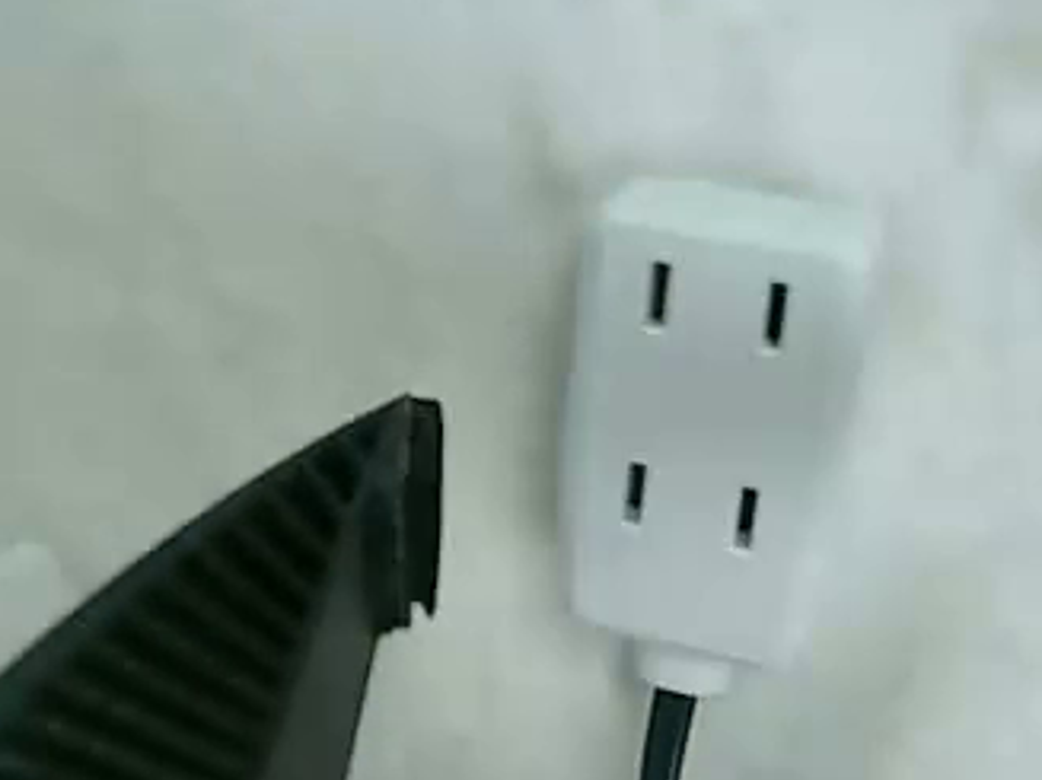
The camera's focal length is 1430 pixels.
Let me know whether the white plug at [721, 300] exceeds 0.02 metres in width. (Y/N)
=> Y
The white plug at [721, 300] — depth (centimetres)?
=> 16.1 centimetres
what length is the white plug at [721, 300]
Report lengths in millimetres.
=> 62 millimetres
